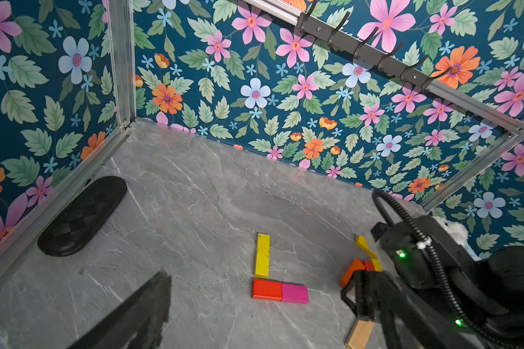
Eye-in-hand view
How far ahead, along the approach direction, is the yellow block at (263, 253) from the gripper fingers? Reply in plain English.
It's 0.268 m.
Should you shift left or right to be lined up with the yellow block at (263, 253)? Reply in plain English.
For the yellow block at (263, 253), it's left.
